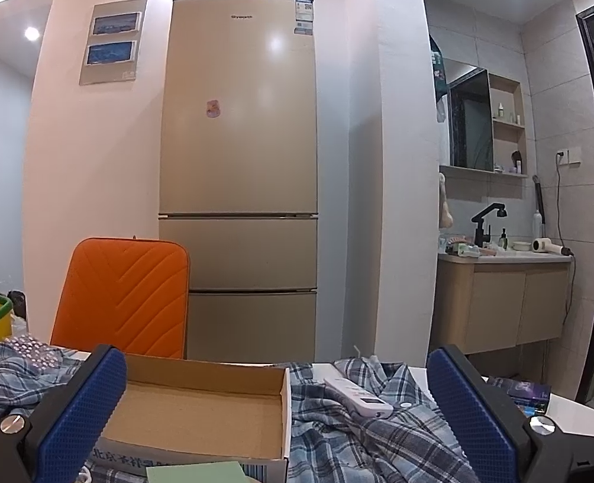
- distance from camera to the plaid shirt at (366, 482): 261 millimeters.
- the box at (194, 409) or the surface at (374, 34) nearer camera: The box at (194, 409).
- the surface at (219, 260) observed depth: 1145 millimeters.
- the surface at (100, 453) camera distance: 246 millimeters.
